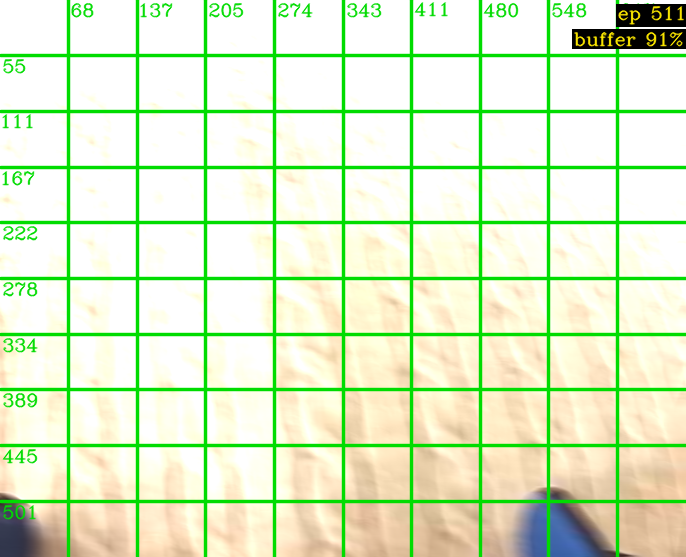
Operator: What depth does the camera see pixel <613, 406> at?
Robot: 0.134m
